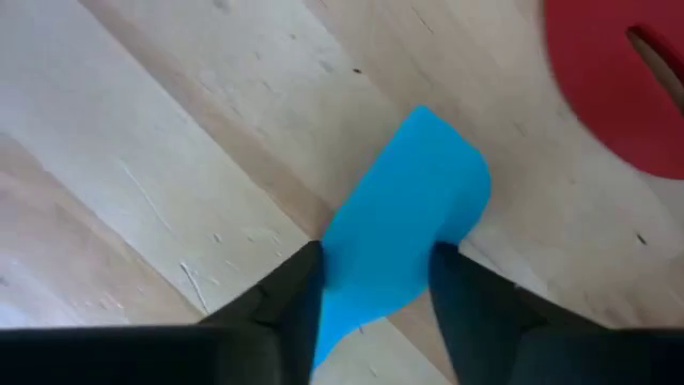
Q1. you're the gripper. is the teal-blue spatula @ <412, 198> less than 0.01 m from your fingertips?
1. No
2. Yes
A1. 1

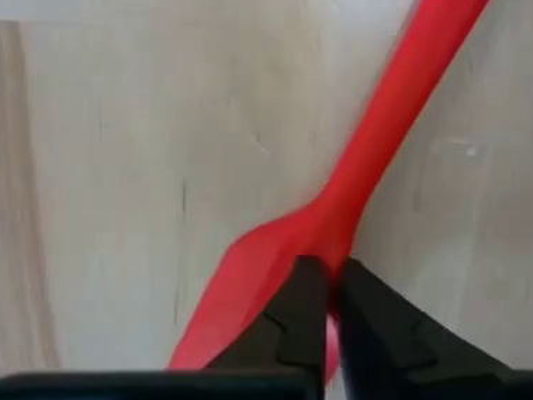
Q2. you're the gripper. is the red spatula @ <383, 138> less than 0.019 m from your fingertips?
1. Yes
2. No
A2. 2

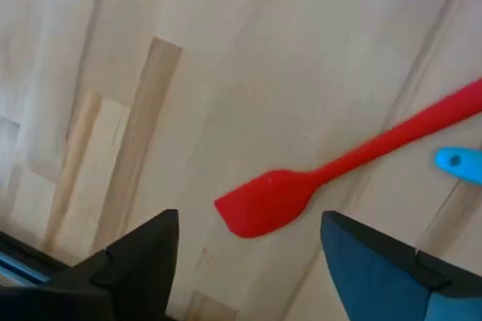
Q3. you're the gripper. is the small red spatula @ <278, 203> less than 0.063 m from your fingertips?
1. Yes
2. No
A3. 2

